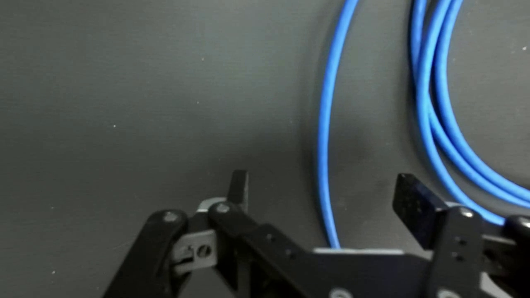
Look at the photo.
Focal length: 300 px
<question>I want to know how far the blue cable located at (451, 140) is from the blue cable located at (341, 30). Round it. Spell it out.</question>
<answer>Eight centimetres</answer>
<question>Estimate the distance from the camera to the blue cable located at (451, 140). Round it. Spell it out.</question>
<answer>Seventeen centimetres</answer>
